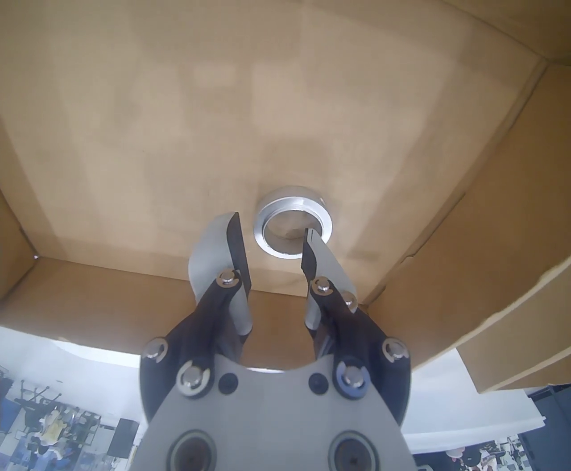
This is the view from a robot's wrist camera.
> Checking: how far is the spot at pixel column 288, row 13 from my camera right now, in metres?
~0.083 m
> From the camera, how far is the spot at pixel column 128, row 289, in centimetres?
~16.9 cm
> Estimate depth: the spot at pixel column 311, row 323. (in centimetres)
~9.3 cm
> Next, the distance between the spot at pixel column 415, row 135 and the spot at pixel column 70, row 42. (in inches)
~7.0 in
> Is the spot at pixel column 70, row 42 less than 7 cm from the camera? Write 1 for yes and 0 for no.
0
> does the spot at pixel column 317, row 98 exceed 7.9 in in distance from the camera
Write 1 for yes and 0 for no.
0
